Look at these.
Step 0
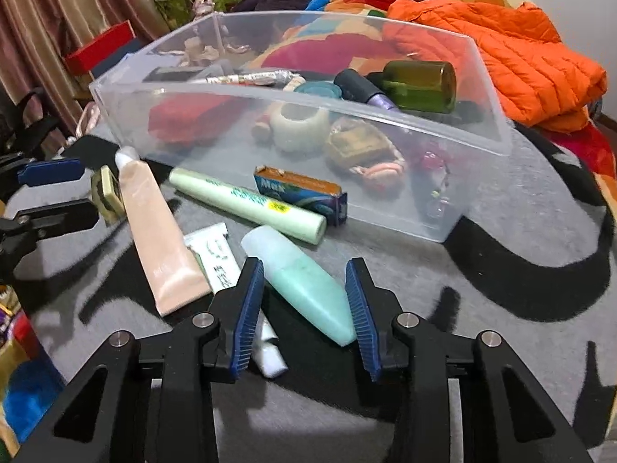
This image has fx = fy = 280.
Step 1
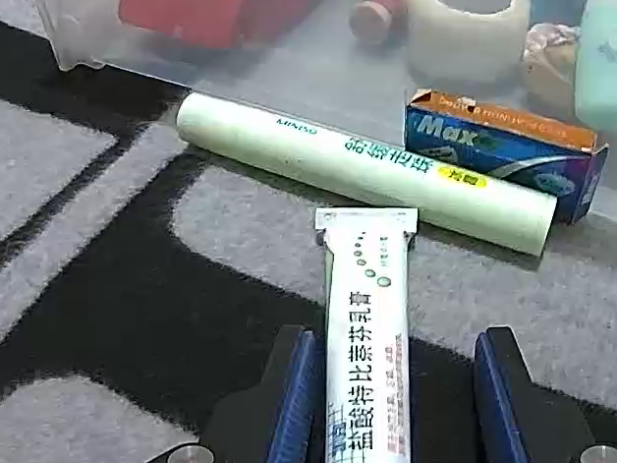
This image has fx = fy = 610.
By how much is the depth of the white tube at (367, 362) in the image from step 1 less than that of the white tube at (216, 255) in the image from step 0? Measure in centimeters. 2.2 cm
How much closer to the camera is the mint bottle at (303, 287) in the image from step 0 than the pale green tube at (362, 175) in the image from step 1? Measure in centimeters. 3.3 cm
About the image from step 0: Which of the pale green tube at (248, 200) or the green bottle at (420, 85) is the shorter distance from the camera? the pale green tube
